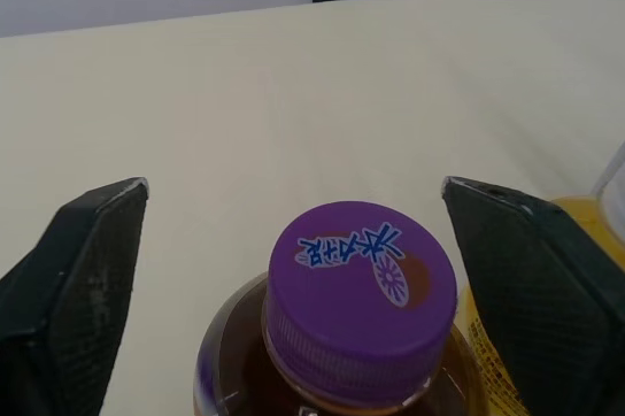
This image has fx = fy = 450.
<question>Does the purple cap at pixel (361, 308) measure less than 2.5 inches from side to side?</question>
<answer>yes</answer>
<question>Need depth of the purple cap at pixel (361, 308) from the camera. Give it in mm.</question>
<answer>75</answer>
